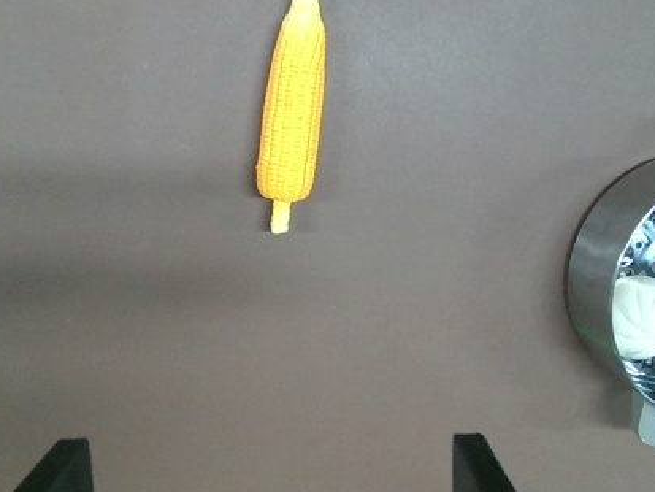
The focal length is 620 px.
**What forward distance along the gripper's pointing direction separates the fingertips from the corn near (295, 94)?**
35.4 cm

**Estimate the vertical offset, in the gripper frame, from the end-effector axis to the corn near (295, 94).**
up 12.2 cm

